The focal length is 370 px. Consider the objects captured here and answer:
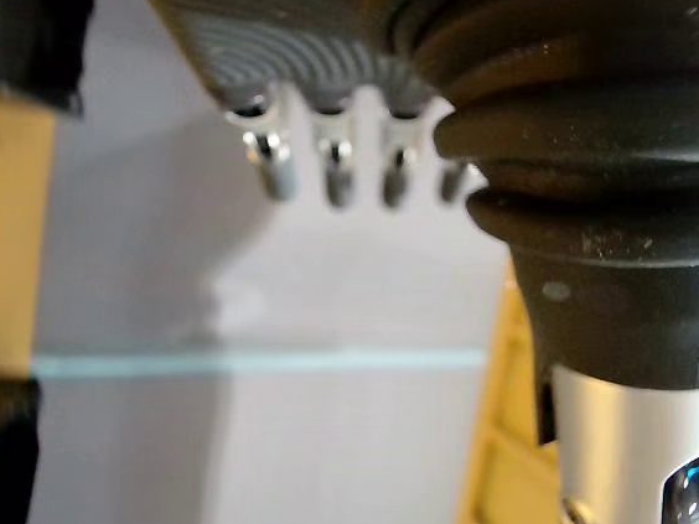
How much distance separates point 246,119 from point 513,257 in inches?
3.31

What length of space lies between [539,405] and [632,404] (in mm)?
18

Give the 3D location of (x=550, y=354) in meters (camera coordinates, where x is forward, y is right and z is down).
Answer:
(0.073, 0.040, 0.018)

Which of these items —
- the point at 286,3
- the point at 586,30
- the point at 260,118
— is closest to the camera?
the point at 586,30

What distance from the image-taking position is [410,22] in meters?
0.057

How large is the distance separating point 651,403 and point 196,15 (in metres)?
0.105

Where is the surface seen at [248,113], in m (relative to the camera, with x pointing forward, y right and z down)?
(0.109, -0.029, -0.042)

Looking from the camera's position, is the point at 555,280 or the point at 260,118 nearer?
the point at 555,280

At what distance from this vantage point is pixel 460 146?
0.208 ft

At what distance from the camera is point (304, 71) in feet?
0.288

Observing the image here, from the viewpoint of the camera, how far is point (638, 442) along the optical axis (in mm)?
66

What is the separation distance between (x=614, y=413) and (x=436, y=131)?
0.060 metres

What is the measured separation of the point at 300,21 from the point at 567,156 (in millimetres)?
52

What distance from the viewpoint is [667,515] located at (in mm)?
69

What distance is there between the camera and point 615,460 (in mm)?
68

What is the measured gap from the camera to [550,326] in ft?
0.228

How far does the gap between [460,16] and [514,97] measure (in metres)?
0.013

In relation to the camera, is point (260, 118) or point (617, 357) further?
point (260, 118)

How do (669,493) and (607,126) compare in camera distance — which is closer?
(607,126)

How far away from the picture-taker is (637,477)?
67 mm

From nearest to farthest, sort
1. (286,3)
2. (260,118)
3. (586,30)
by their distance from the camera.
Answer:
(586,30), (286,3), (260,118)

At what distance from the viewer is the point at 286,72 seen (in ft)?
0.290

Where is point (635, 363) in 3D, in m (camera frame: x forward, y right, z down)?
(0.062, 0.048, 0.017)
